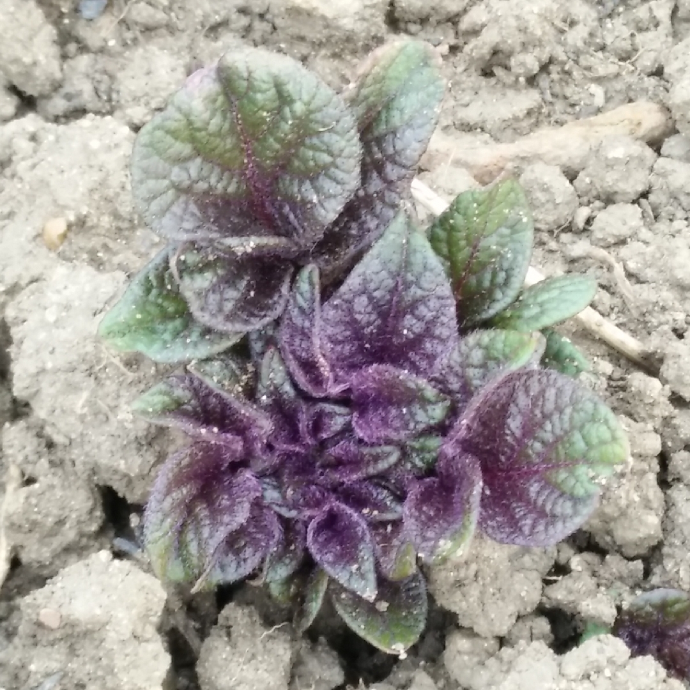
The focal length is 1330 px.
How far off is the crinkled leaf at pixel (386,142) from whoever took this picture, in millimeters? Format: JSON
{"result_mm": 200}
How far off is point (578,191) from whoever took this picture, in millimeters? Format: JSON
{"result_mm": 235}
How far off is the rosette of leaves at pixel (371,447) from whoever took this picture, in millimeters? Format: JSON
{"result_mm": 201}
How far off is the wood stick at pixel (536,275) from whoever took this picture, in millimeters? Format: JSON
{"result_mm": 222}
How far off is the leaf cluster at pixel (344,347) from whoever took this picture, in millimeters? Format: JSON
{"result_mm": 202}
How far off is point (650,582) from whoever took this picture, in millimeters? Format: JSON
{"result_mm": 215}
